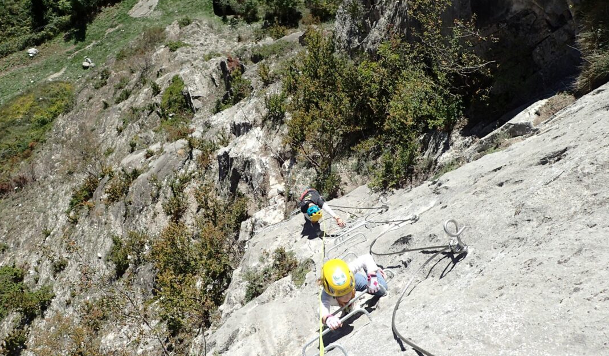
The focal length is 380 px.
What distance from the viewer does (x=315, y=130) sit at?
13988 mm

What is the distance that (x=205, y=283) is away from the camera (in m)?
12.4

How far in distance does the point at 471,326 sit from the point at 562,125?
4880 mm

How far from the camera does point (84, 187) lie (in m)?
23.3

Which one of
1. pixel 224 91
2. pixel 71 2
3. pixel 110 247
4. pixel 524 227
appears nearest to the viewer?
pixel 524 227

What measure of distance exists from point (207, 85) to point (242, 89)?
499cm

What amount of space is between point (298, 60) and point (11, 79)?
33.7 metres

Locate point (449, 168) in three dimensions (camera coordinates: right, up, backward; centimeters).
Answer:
(365, 25, -952)

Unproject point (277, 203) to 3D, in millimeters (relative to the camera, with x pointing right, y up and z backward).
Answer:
(-982, -934, -13766)

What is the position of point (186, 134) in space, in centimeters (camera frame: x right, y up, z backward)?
(-647, 236, -2105)

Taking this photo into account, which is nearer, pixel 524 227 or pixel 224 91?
pixel 524 227

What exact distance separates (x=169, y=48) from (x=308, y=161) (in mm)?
21169

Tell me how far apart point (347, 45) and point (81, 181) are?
18.8 meters

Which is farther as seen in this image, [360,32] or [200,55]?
[200,55]

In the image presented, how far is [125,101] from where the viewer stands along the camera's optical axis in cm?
2770

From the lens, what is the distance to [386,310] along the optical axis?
5421 mm

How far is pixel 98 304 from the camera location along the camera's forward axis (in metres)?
14.7

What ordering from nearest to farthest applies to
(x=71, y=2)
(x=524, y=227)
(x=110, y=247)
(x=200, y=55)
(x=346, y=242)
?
(x=524, y=227) → (x=346, y=242) → (x=110, y=247) → (x=200, y=55) → (x=71, y=2)

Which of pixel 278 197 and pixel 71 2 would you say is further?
pixel 71 2

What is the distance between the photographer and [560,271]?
357 centimetres

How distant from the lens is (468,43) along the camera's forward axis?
10102 millimetres

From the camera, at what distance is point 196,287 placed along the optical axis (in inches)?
479

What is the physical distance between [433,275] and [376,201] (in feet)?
18.0
